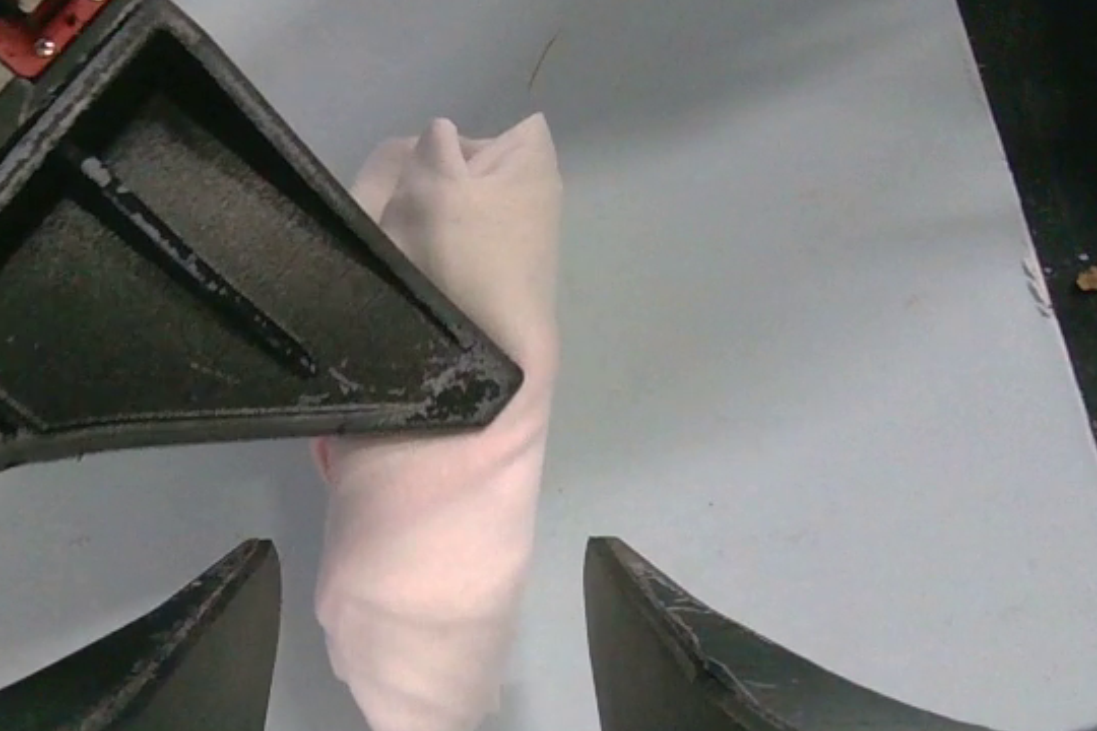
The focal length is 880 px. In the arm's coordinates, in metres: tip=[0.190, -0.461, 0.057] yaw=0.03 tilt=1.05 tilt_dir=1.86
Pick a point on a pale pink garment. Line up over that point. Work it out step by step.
Pale pink garment: pixel (429, 524)
Spot straight below the gripper: (431, 561)
Gap right in the image ≈ 0.000 m
Gap up in the image ≈ 0.006 m
Image right, in the arm's axes = (cos(yaw), sin(yaw)) = (cos(0.03), sin(0.03)) = (1.000, 0.030)
Image up, in the arm's axes = (-sin(yaw), cos(yaw)) = (-0.030, 1.000)
Move = gap right × image right + gap up × image up = 0.000 × (1.000, 0.030) + 0.006 × (-0.030, 1.000) = (0.000, 0.006) m
New position = tip + move = (0.190, -0.461) + (0.000, 0.006) = (0.190, -0.455) m
Distance to move = √(0.000² + 0.006²) = 0.006 m
Lined up already (within 0.02 m)? 0.006 < 0.02, so yes
